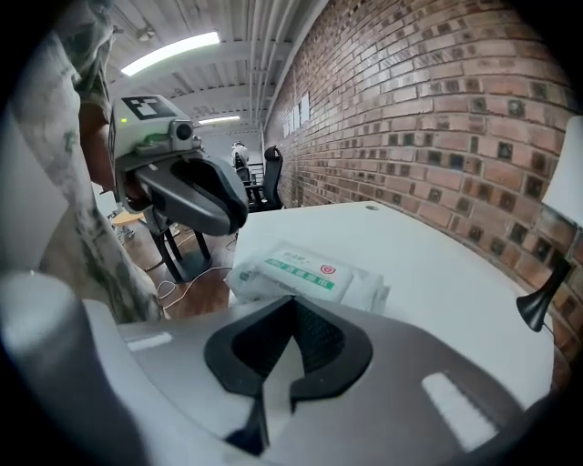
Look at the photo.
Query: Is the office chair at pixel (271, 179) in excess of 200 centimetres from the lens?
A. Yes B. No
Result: B
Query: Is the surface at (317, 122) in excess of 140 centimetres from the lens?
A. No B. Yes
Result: A
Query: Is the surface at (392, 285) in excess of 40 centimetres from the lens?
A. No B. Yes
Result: A
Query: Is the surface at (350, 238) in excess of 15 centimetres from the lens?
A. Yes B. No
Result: A
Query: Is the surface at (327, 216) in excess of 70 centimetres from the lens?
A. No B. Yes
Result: A
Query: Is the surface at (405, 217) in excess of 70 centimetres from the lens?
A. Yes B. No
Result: B
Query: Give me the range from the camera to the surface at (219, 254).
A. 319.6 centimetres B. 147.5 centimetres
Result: B
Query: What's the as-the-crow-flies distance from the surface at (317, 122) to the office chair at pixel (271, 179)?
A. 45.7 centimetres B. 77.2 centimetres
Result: B
